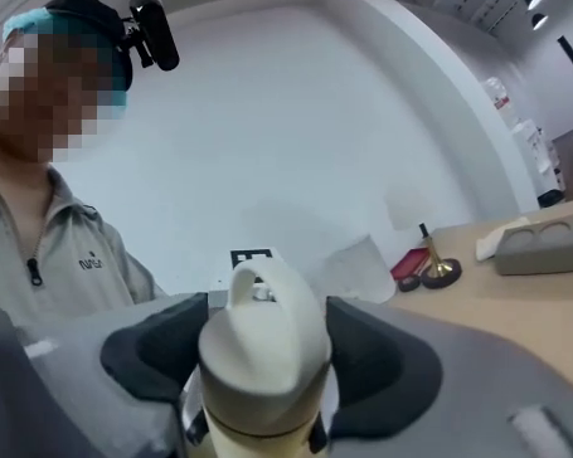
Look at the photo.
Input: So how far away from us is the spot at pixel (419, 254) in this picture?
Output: 711 mm
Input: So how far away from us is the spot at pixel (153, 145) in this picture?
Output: 632 mm
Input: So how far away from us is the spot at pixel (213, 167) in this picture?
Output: 675 mm
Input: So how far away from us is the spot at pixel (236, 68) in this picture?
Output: 733 mm
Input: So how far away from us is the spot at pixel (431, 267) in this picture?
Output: 545 mm
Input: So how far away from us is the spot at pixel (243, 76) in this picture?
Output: 735 mm
